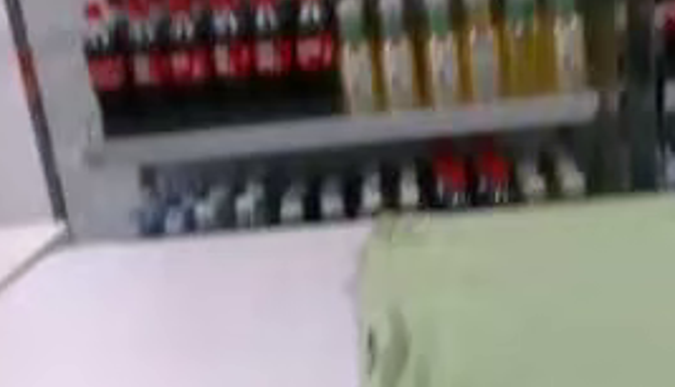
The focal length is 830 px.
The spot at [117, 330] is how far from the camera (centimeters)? 44.8
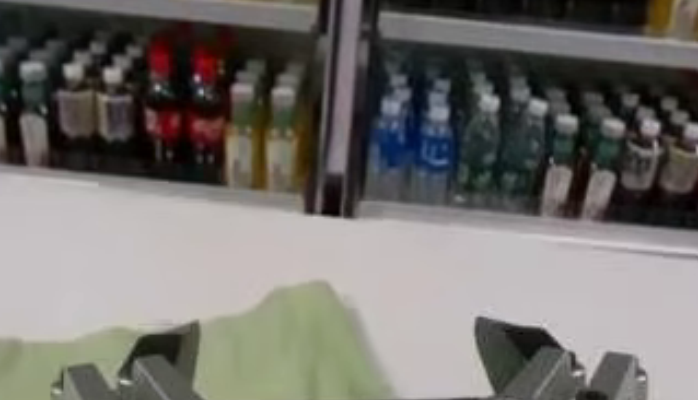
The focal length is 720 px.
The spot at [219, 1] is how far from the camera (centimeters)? 114.0
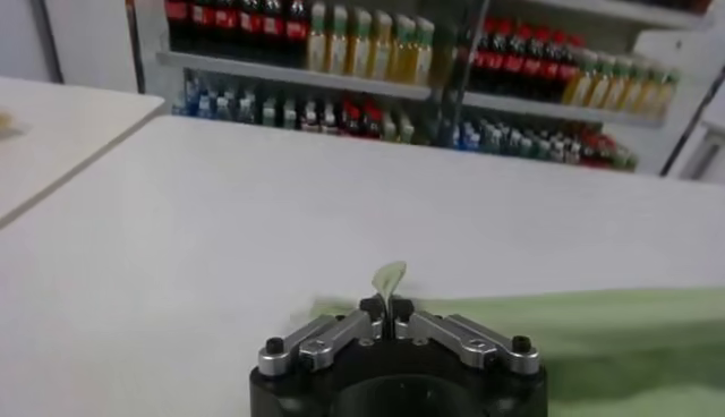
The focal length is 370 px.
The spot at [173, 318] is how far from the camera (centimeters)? 22.8
